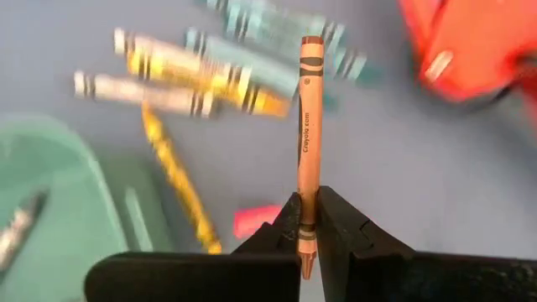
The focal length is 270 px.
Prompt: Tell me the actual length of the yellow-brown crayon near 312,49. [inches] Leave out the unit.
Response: 3.3

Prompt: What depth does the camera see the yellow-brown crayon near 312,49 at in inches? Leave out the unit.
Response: 3.6

